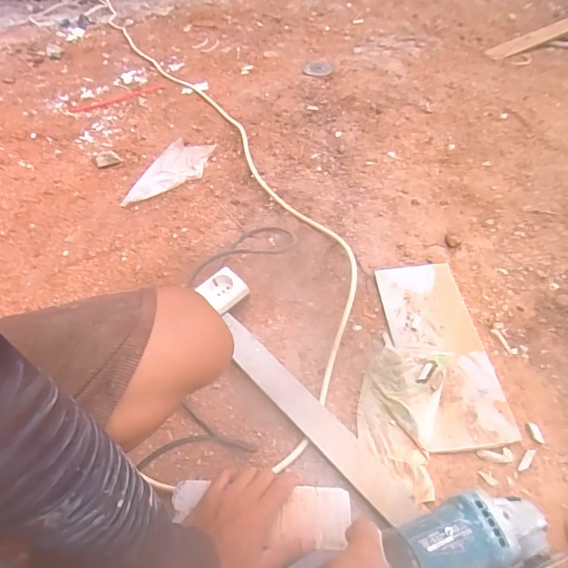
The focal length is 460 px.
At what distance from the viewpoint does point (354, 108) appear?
109.1cm

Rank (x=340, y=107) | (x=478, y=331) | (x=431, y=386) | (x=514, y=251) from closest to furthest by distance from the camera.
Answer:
1. (x=431, y=386)
2. (x=478, y=331)
3. (x=514, y=251)
4. (x=340, y=107)

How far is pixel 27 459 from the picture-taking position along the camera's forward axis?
0.27 meters

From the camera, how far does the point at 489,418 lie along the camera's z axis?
610 millimetres

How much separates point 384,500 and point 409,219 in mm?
495

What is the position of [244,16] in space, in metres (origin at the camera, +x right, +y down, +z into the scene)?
(-0.127, -0.865, 1.480)

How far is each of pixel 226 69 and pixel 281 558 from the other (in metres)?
1.25

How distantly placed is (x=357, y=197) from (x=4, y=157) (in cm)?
88.2

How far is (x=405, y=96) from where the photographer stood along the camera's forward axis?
1.12 metres

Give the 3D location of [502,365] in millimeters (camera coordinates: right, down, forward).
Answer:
(317, 119, 664)

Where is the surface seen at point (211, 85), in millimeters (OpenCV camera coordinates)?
(-199, -545, 1257)

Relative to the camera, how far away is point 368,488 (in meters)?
0.55

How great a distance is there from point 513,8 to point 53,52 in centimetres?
150.6

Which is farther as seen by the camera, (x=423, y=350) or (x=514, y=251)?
(x=514, y=251)

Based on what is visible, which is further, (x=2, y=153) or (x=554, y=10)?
(x=554, y=10)

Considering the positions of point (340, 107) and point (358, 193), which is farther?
point (340, 107)

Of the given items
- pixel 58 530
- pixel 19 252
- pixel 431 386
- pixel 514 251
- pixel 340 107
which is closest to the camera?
pixel 58 530

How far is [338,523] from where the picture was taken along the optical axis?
0.48 metres

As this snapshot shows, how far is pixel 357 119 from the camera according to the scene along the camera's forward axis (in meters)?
1.06

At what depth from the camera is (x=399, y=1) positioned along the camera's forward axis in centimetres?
144.1

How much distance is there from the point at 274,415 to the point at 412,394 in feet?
0.63

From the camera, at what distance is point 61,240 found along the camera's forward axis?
895 mm

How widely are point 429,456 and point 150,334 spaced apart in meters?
0.40
